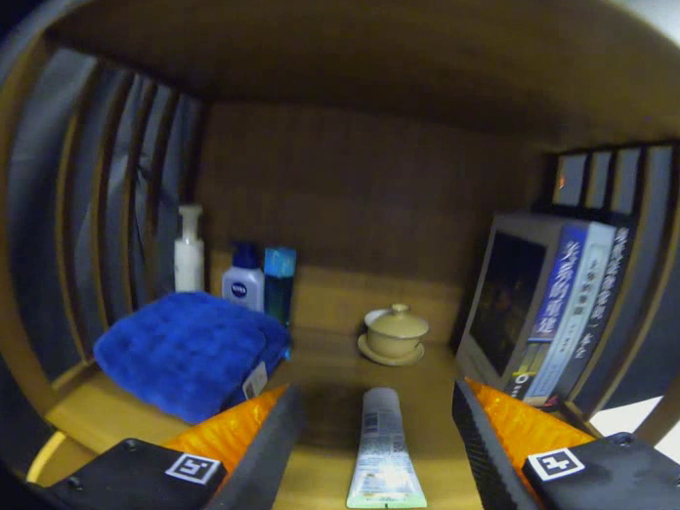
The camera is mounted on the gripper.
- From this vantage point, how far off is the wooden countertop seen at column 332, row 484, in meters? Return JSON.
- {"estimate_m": 0.195}
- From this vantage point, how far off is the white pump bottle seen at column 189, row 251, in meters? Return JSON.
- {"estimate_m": 0.429}
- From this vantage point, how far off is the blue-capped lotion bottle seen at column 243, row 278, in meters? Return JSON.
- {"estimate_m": 0.423}
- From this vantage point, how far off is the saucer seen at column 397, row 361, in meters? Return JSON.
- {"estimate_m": 0.394}
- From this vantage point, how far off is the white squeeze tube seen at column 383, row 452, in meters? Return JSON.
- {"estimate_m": 0.214}
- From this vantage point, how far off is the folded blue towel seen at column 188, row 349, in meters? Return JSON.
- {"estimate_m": 0.281}
